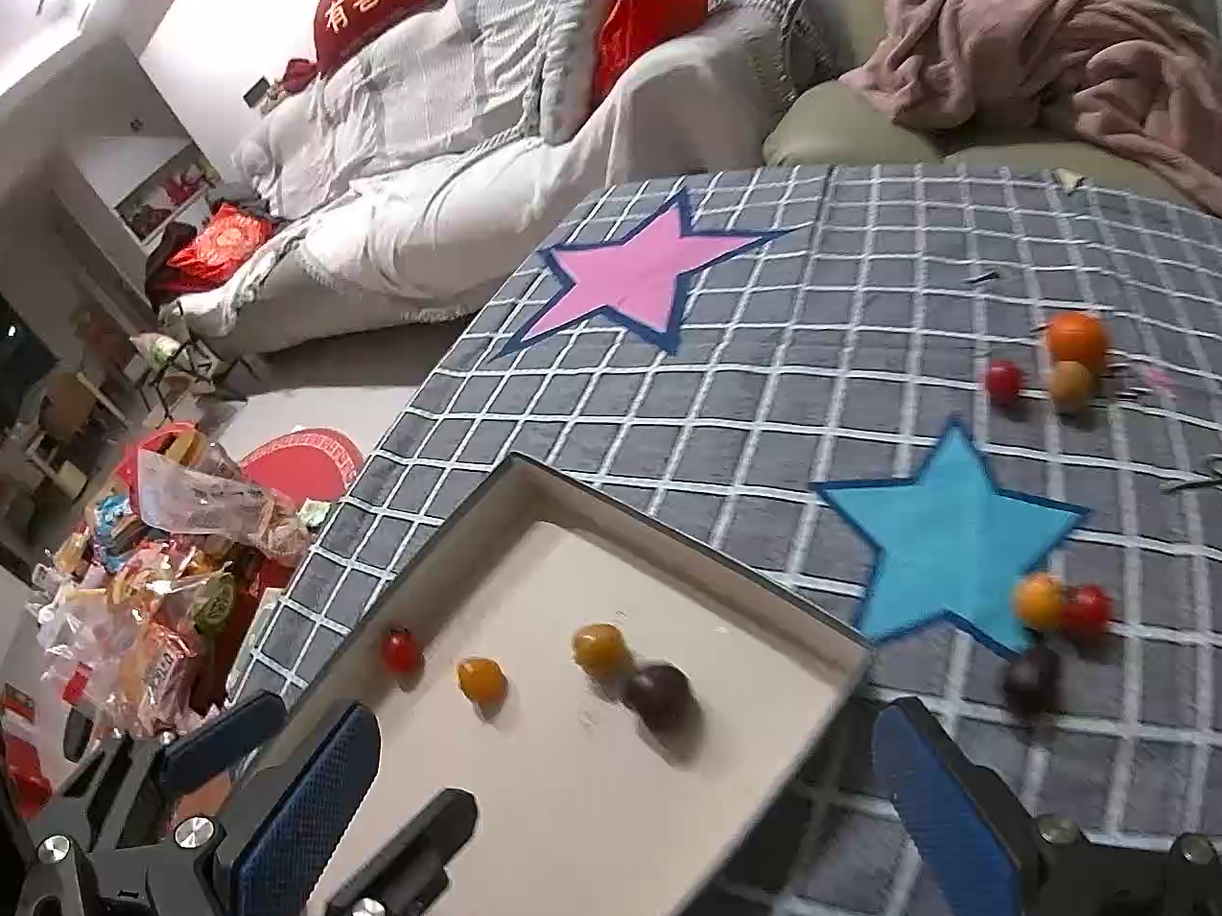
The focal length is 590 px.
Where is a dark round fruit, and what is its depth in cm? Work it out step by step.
Pixel: (657, 693)
Endpoints: (637, 671), (683, 717)
Size in the image = √((683 − 637)² + (717 − 671)²) = 65 px
Real size ≈ 2.5 cm
Depth = focal length × real size ÷ size in the image = 590 × 2.5 ÷ 65 = 22.7 cm
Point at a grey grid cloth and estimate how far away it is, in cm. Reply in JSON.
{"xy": [811, 308], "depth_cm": 34.0}
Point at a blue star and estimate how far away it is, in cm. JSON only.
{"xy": [955, 542], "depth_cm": 22.7}
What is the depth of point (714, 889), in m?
0.188
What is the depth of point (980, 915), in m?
0.060
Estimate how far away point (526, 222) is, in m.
1.005
